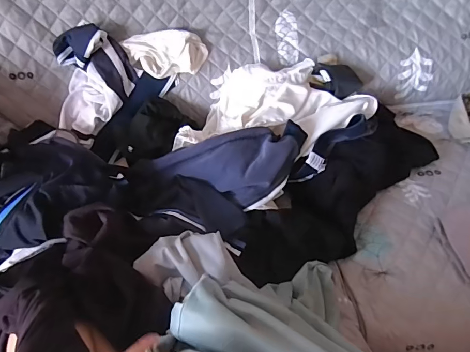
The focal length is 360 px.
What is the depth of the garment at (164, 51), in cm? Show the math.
Edge pixels: (128, 58), (207, 47)
Physical size: about 18.3 cm
Size in the image = sqrt((207 - 128)^2 + (58 - 47)^2) = 80 px
Distance = focal length * physical size / size in the image = 360 * 18.3 / 80 = 82.3 cm
